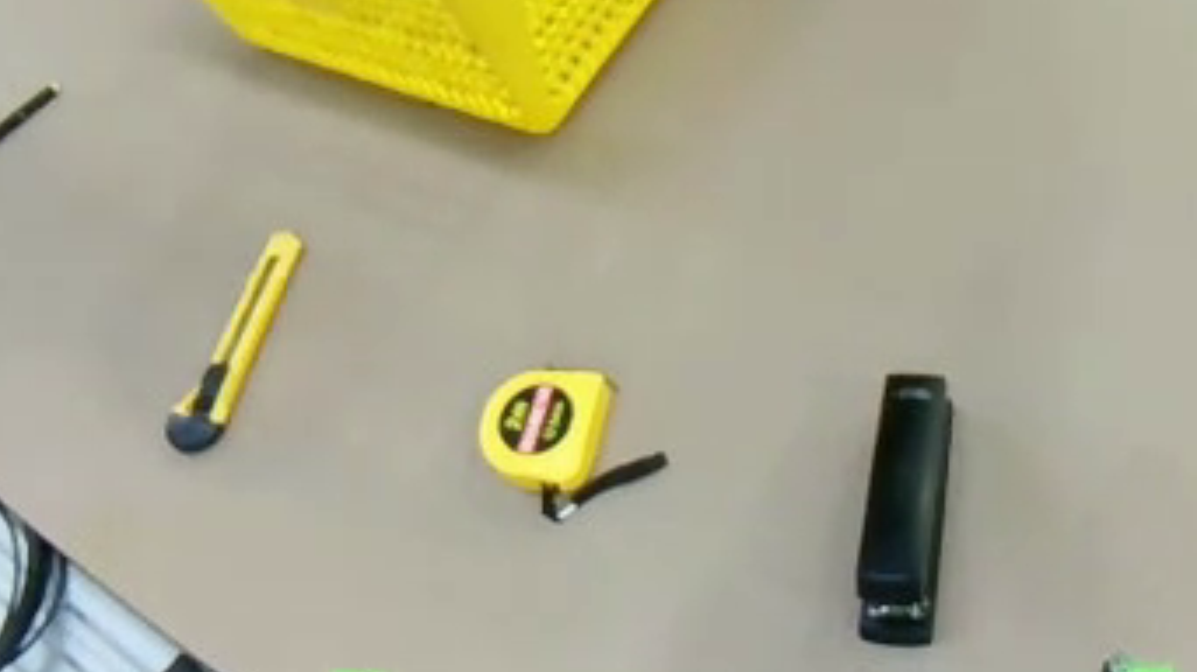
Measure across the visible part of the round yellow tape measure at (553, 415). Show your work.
True size ~ 6.9 cm
Endpoints: (532, 372), (593, 494)
Size in the image = sqrt((593 - 532)**2 + (494 - 372)**2) = 136 px
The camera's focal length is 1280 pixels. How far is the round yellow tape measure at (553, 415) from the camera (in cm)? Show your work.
Depth = focal length * true size / size in the image = 1280 * 6.9 / 136 = 64.9 cm
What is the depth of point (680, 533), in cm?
59.0
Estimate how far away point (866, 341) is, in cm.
62.6
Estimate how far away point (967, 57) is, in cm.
71.1
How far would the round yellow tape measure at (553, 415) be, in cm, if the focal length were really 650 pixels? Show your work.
Depth = focal length * true size / size in the image = 650 * 6.9 / 136 = 33.0 cm
